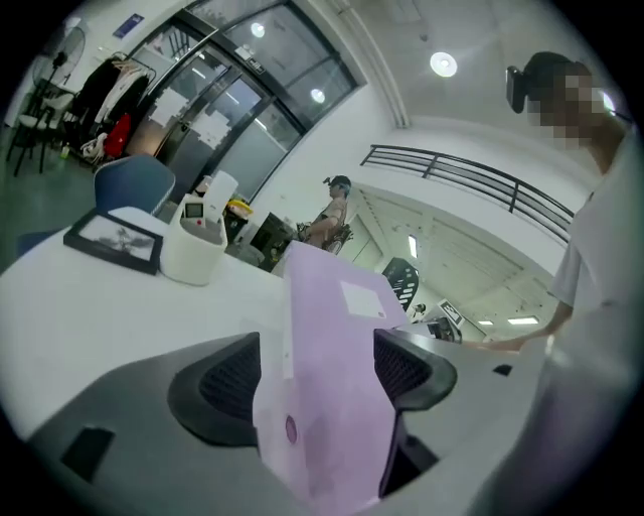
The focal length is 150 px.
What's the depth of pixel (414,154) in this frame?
248.4 centimeters

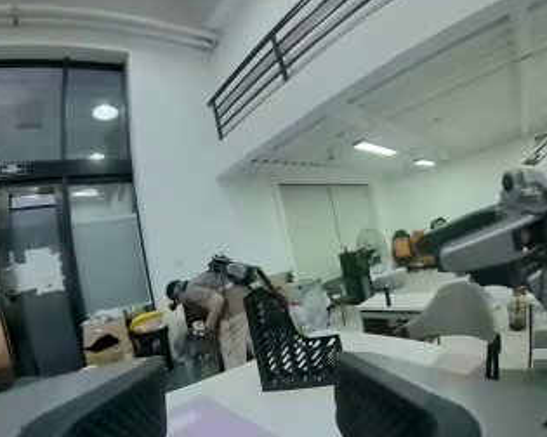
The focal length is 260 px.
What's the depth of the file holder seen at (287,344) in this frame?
71.3 centimeters

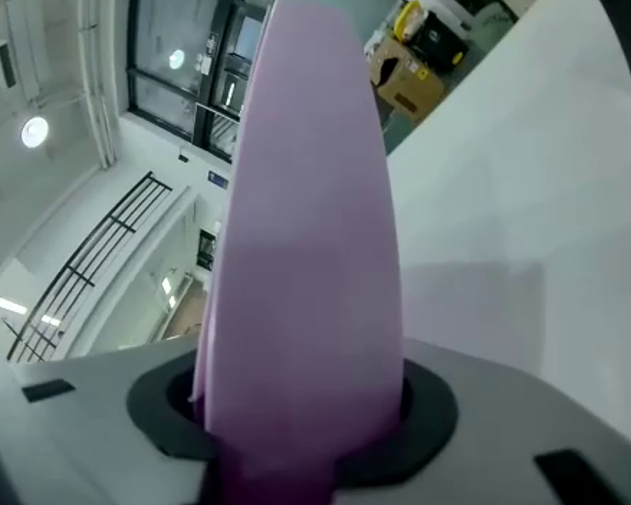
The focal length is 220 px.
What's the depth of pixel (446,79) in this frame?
155.0 centimeters

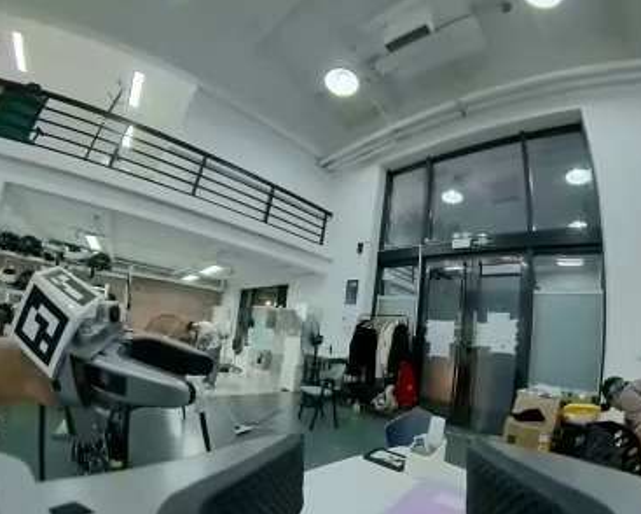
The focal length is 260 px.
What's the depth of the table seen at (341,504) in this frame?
48.9 centimeters

